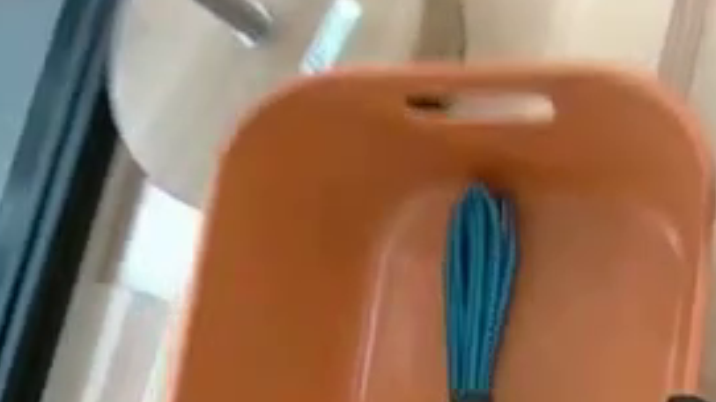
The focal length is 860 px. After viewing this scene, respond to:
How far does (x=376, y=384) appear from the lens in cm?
30.2

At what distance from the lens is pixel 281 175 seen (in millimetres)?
273

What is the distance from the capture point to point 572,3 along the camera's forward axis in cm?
30.8

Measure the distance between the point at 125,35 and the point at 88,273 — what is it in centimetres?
10.3

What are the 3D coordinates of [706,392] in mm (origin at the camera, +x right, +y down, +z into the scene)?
(108, 59, 249)

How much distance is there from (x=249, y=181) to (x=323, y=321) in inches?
2.42

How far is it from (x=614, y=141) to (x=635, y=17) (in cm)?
7.7

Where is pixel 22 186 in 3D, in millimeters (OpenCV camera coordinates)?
(-149, -5, 417)

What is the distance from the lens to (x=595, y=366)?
26.5 cm

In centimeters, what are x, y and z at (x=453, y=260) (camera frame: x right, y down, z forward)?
(3.3, 2.0, 29.2)

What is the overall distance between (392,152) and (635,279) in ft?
0.291

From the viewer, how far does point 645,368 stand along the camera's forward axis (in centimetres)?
25.6

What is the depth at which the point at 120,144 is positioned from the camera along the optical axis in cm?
40.0

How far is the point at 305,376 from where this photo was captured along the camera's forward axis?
11.65 inches

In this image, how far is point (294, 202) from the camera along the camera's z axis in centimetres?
27.8

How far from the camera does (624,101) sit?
0.213 metres

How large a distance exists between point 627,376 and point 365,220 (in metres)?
0.105

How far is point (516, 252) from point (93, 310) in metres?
0.194
